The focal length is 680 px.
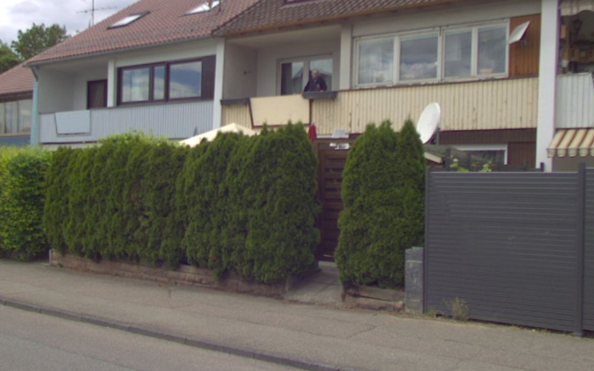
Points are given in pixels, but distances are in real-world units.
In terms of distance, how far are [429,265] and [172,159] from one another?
16.9 ft

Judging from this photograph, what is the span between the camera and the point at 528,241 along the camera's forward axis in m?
8.44

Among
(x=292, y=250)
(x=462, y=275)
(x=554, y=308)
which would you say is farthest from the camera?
(x=292, y=250)

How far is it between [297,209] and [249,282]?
4.71 feet

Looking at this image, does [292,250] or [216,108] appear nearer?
[292,250]

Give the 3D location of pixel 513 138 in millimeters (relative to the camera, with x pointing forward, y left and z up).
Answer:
(15551, -4667, 999)

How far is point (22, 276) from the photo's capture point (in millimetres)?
12796

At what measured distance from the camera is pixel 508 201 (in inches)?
337

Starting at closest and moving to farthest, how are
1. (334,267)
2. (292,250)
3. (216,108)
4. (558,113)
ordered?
1. (292,250)
2. (334,267)
3. (558,113)
4. (216,108)

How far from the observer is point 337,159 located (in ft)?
36.3

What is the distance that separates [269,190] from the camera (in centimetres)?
1045

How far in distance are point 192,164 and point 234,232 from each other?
4.68 feet

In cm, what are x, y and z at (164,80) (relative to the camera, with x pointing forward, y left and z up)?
(2138, 423, 326)

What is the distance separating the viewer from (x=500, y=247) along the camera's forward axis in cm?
870

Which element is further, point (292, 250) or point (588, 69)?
point (588, 69)

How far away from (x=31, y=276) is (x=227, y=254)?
4.52 m

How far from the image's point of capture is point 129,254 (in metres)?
12.4

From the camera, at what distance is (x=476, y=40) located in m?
19.9

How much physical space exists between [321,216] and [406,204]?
2040 mm

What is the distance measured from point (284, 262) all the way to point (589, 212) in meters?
4.16

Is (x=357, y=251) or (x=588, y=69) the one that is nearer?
(x=357, y=251)

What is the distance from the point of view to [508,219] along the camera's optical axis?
28.1 feet

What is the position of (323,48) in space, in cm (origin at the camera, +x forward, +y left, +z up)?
(2003, -72, 389)
